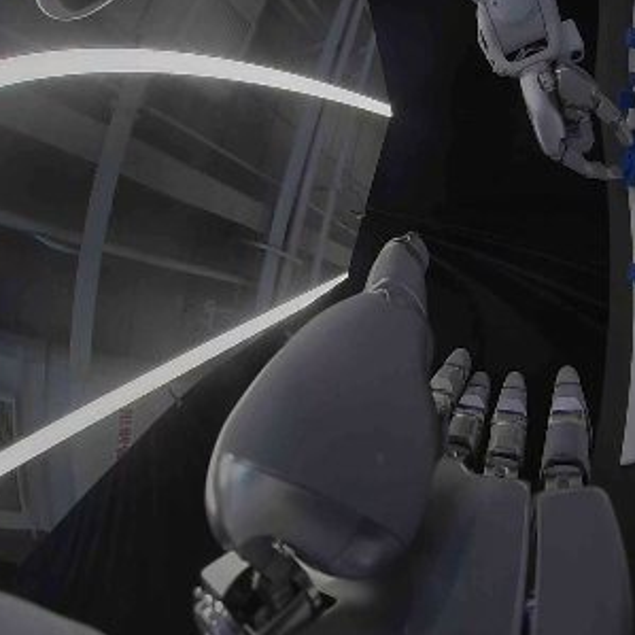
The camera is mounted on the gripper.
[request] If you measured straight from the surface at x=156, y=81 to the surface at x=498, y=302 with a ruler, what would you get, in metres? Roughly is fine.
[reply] ~2.4 m.
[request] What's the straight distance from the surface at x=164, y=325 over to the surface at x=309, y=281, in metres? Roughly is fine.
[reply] ~1.3 m.
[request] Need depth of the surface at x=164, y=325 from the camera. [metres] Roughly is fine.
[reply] ~2.4 m.
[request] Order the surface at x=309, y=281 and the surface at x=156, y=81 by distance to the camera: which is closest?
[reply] The surface at x=156, y=81.
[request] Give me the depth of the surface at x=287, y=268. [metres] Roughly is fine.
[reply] ~2.5 m.
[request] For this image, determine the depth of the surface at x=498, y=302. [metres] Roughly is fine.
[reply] ~0.9 m.
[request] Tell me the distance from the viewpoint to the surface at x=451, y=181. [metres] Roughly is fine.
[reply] ~1.2 m.
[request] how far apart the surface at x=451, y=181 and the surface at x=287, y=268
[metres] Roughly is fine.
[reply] ~1.6 m.
